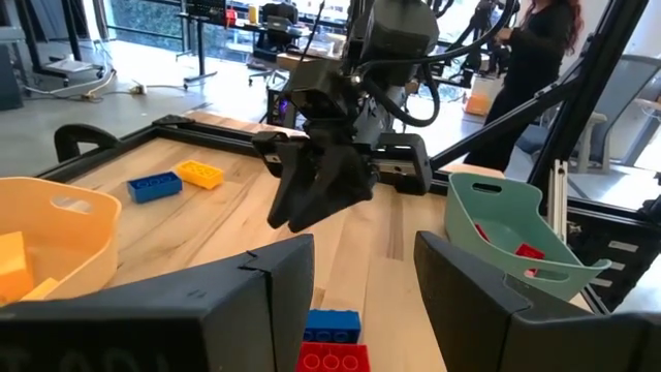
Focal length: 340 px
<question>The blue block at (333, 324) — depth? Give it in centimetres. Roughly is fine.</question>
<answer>Depth: 29 cm.</answer>
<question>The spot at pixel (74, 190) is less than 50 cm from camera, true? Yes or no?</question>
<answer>yes</answer>
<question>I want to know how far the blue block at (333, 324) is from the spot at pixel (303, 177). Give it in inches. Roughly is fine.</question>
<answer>My estimate is 5 in.</answer>
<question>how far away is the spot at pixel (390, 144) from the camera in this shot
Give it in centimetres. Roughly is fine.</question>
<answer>Estimated at 27 cm.</answer>
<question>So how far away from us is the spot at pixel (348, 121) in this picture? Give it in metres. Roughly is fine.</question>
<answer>About 0.30 m.</answer>
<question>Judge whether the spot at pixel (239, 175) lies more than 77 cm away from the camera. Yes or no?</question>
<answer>no</answer>
